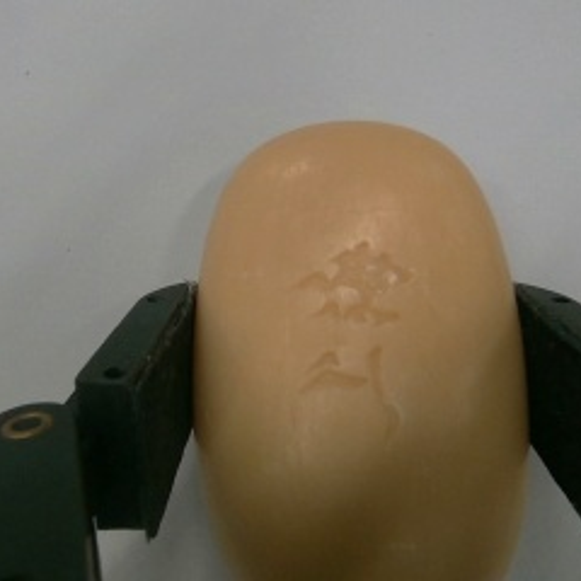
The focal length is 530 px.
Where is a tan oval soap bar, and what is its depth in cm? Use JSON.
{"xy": [361, 395], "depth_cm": 7.4}
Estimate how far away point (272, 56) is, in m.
0.132
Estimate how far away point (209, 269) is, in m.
0.089
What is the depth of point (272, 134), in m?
0.126
